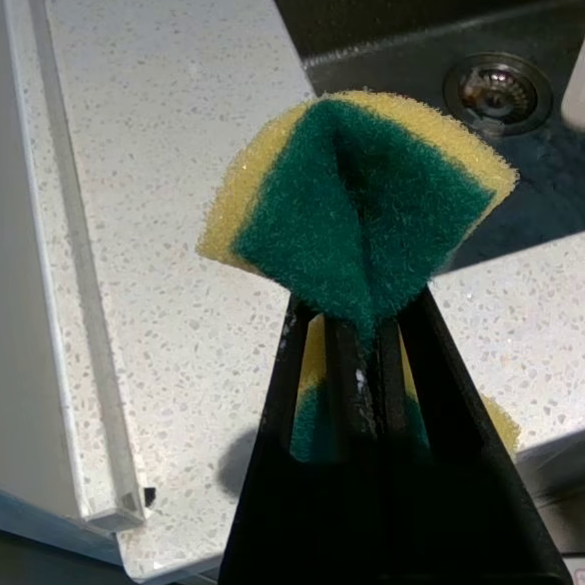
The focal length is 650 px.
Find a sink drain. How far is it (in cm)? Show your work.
Location: (494, 85)
Edges: (444, 94), (550, 94)
Size in pixels = 550 - 444 = 106 px
True size ≈ 11.6 cm
Distance = focal length × true size / size in pixels = 650 × 11.6 / 106 = 71.1 cm
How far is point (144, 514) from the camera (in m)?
0.29
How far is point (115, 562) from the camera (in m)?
0.30
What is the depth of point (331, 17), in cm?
68.7
